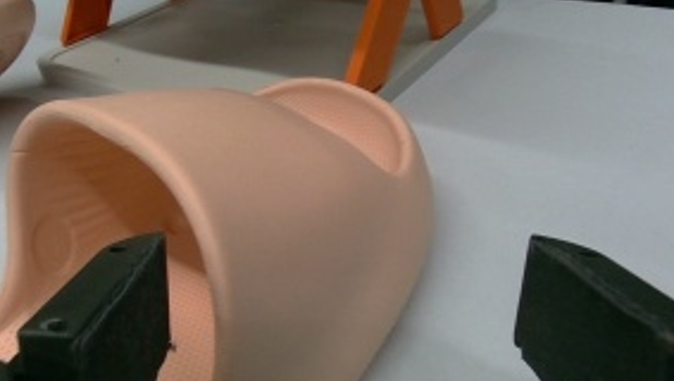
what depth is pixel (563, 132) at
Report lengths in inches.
10.3
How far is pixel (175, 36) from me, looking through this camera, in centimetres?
37.2
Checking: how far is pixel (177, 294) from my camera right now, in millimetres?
175
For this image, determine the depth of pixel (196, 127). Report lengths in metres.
0.123
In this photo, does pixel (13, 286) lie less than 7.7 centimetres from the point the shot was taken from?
No.
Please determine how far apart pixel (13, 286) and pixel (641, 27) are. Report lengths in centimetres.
39.3
